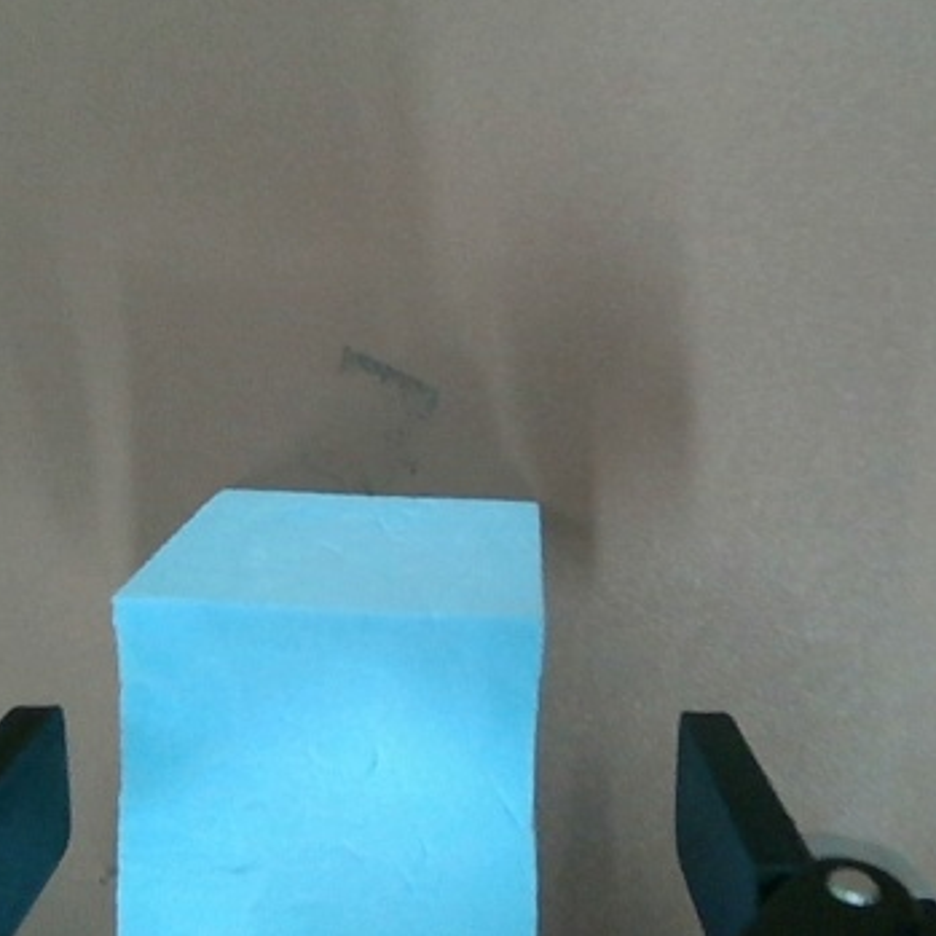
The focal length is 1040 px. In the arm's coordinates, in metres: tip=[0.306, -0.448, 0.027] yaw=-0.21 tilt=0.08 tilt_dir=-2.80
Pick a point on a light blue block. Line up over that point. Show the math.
Light blue block: at (331, 655)
Spot straight below the gripper: (372, 771)
Offset right in the image ≈ -0.001 m
Offset up in the image ≈ 0.029 m
Image right, in the arm's axes = (cos(yaw), sin(yaw)) = (cos(-0.21), sin(-0.21)) = (0.978, -0.208)
Image up, in the arm's axes = (-sin(yaw), cos(yaw)) = (0.208, 0.978)
Move = offset right * image right + offset up * image up = -0.001 * (0.978, -0.208) + 0.029 * (0.208, 0.978) = (0.005, 0.029) m
New position = tip + move = (0.306, -0.448) + (0.005, 0.029) = (0.311, -0.419) m
Distance to move = sqrt(0.005^2 + 0.029^2) = 0.029 m
Lined up before moving (within 0.02 m)? 0.029 >= 0.02, so no
